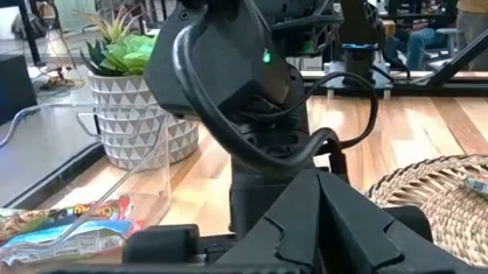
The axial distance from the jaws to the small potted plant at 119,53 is 36 cm.
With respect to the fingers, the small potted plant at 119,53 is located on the left.
